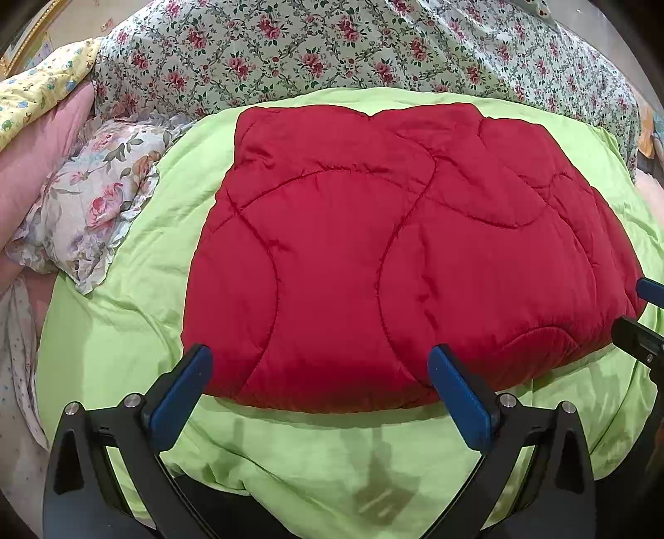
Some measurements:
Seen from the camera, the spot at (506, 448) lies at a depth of 41 millimeters.
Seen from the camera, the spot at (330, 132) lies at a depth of 211 millimeters.
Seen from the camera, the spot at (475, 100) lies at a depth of 392 millimeters.
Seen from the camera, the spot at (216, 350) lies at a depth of 147 millimeters.
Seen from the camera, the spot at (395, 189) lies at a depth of 175 millimeters.
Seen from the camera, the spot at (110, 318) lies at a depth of 256 millimeters.
